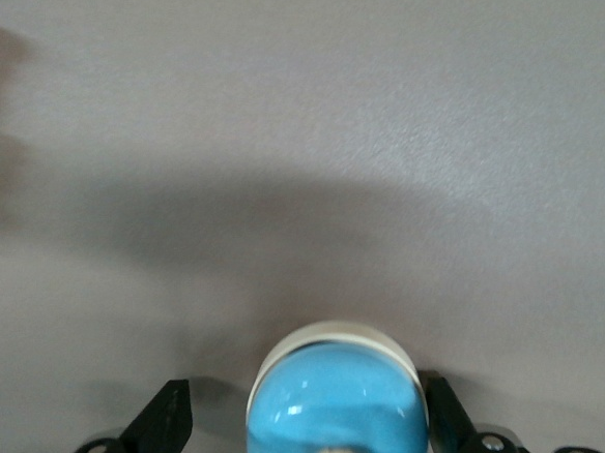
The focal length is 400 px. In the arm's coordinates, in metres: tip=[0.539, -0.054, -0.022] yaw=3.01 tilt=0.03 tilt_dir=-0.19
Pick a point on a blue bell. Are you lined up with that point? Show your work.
Blue bell: pixel (336, 417)
Going straight down, the gripper lands at: (307, 386)
Error right in the image ≈ 0.013 m
Error up in the image ≈ 0.012 m, ignoring height (the point only appears below the landing spot because of the viewpoint)
Image right, in the arm's axes = (cos(yaw), sin(yaw)) = (cos(3.01), sin(3.01)) = (-0.991, 0.131)
Image up, in the arm's axes = (-sin(yaw), cos(yaw)) = (-0.131, -0.991)
Move = error right × image right + error up × image up = 0.013 × (-0.991, 0.131) + 0.012 × (-0.131, -0.991) = (-0.014, -0.010) m
New position = tip + move = (0.539, -0.054) + (-0.014, -0.010) = (0.525, -0.064) m
Distance to move = √((-0.014)² + (-0.010)²) = 0.017 m
Lined up (within 0.02 m)? 0.017 < 0.02, so yes
